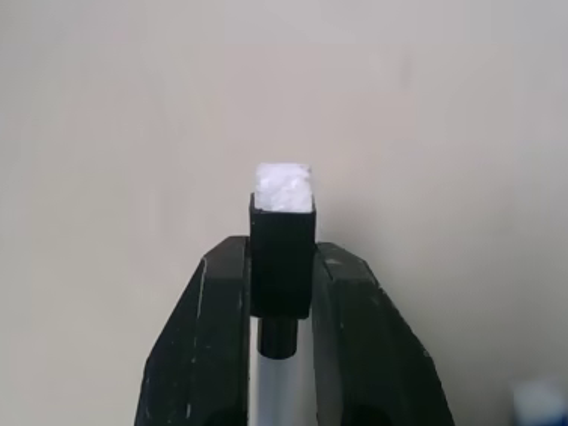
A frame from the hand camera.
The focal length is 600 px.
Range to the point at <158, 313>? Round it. 18 centimeters.
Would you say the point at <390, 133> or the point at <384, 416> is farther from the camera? The point at <390, 133>.
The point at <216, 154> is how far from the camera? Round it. 18 centimeters.
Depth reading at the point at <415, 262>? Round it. 18 centimeters.
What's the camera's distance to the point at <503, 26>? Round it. 18 centimeters.
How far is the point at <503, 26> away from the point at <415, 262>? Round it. 7 centimeters.
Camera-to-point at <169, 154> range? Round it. 18 centimeters.
